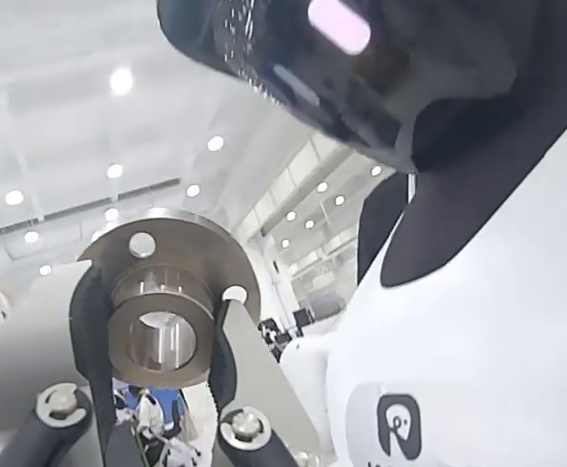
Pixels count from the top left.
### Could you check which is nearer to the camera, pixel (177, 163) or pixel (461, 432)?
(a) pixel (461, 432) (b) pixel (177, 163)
a

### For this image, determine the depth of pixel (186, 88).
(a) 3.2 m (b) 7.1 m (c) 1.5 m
b

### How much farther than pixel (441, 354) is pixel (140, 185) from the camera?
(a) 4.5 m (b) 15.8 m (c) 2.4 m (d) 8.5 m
d

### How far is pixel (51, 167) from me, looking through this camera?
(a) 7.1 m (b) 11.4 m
a

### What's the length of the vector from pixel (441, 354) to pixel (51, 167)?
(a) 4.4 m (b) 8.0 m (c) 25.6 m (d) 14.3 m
b

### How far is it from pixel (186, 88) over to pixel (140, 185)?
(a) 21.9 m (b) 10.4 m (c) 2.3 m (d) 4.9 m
c

